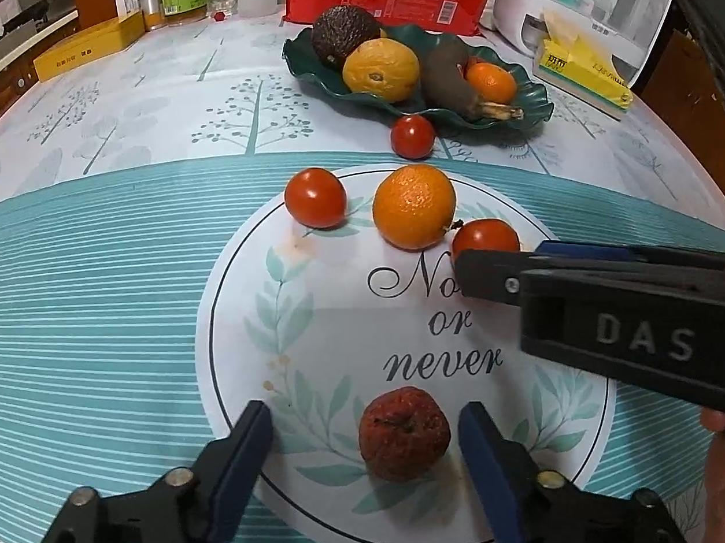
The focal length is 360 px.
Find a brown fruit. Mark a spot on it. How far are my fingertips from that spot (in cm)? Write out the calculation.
Where the fingertips would meet: pixel (359, 410), depth ≈ 13.1 cm
Brown fruit: pixel (406, 433), depth ≈ 10.1 cm
Forward = object depth - fingertip depth = 10.1 - 13.1 = -3.0 cm
Right of the fingertips ≈ 1.4 cm
Down from the fingertips ≈ -0.1 cm
Distance = √(forward² + right² + down²) = √((-3.0)² + 1.4² + (-0.1)²) = 3.3 cm
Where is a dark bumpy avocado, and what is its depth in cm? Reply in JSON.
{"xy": [341, 26], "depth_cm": 21.8}
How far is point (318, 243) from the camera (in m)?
0.165
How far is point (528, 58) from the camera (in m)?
0.390
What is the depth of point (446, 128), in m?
0.230
